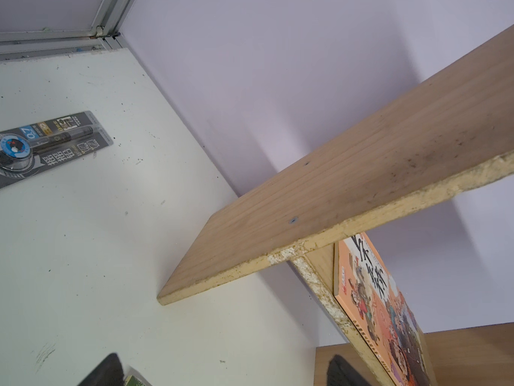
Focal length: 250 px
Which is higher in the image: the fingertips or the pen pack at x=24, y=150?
the pen pack at x=24, y=150
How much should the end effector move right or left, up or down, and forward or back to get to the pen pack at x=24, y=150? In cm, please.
left: 22.3, then up: 2.7, then forward: 22.1
